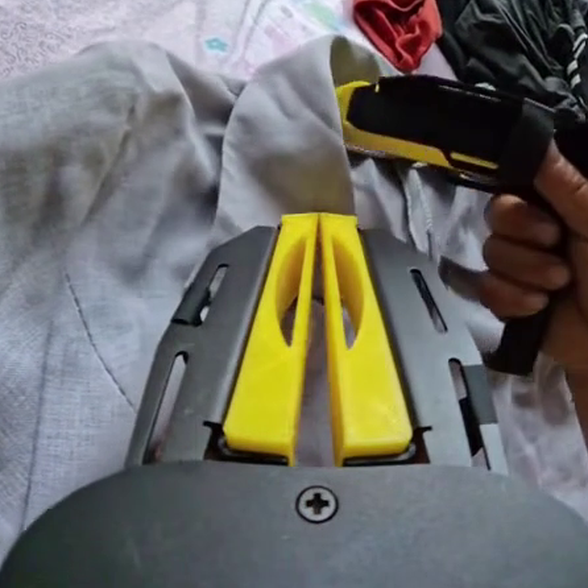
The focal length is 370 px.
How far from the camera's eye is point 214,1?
22.6 cm

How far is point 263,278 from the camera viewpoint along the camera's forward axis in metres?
0.10

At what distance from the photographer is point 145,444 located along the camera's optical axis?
68 mm

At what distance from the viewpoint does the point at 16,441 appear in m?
0.12

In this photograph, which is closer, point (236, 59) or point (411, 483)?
point (411, 483)

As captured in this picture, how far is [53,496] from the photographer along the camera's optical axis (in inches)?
4.87

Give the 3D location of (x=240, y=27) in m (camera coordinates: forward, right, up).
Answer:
(0.231, -0.043, 0.199)

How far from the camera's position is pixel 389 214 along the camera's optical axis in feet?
0.79

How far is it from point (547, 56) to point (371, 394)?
57.5cm

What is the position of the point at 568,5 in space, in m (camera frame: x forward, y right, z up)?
(0.414, 0.500, 0.491)

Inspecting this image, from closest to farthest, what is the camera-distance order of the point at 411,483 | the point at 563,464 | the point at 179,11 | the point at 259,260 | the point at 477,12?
the point at 411,483, the point at 259,260, the point at 179,11, the point at 563,464, the point at 477,12

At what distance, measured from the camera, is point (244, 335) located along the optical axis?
85 mm

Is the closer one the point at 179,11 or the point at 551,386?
the point at 179,11

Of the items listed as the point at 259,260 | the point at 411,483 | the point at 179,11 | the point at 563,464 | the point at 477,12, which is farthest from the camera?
the point at 477,12

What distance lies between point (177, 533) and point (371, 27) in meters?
0.42

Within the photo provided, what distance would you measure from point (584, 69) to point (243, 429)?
0.71 m

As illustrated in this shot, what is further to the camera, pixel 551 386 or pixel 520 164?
pixel 551 386

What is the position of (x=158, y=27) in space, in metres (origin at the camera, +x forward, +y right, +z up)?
(0.196, -0.093, 0.173)

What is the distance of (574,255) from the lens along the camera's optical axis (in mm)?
132

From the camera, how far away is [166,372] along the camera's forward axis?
7.8 cm

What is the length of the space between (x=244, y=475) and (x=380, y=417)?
0.092 ft

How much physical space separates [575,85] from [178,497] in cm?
62.1
